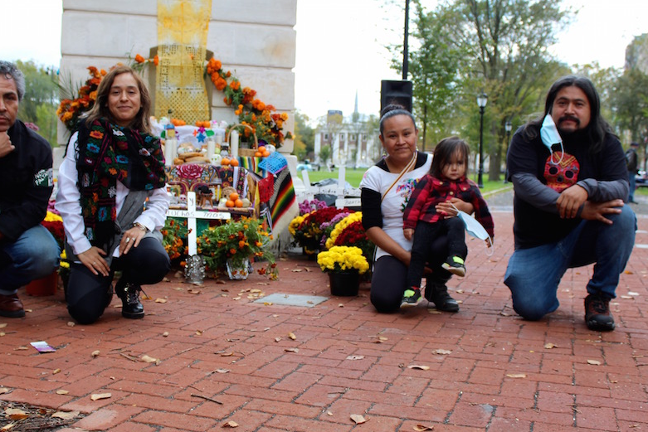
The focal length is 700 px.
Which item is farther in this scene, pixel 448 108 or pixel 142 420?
pixel 448 108

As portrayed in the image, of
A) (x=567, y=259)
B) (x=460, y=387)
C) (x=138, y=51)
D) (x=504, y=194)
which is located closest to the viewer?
(x=460, y=387)

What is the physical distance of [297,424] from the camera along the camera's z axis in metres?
2.82

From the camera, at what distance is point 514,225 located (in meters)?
5.14

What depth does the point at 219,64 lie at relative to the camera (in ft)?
28.7

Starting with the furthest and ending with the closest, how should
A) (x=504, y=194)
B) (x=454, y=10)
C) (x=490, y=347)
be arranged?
(x=454, y=10) > (x=504, y=194) > (x=490, y=347)

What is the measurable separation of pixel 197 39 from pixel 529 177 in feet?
18.1

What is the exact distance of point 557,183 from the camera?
15.4ft

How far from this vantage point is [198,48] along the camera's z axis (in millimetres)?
8818

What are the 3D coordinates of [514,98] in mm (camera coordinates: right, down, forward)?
(11508, -7148, 42635)

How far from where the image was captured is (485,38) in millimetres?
41491

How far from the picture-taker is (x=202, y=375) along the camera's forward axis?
11.2 ft

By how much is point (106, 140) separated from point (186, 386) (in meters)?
1.79

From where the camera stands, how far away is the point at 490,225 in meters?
4.99

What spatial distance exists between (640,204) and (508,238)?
13.8m

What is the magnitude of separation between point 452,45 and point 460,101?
129 inches

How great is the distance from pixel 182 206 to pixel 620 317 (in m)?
3.82

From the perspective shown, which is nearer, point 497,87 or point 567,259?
point 567,259

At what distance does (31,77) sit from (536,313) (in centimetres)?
5816

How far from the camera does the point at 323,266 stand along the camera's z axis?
563cm

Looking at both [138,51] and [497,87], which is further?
[497,87]

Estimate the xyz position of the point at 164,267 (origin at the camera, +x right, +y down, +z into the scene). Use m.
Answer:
(-1.00, 0.32, 4.37)

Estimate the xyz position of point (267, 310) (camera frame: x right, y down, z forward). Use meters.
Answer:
(-0.40, 0.68, 5.00)
